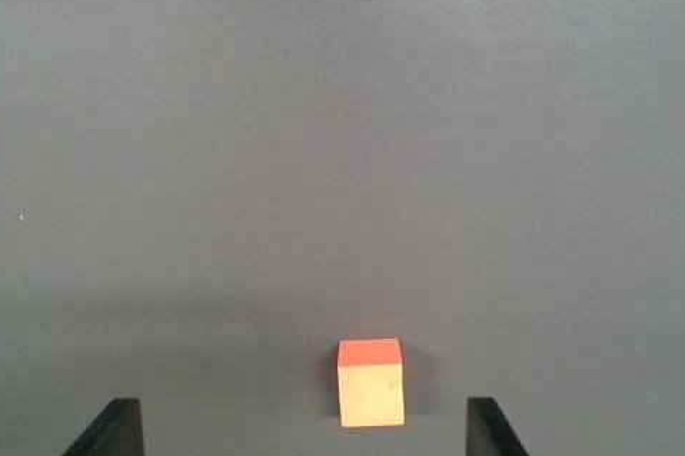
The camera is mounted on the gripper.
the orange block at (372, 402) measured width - 5.9 cm.
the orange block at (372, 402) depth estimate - 52.6 cm.
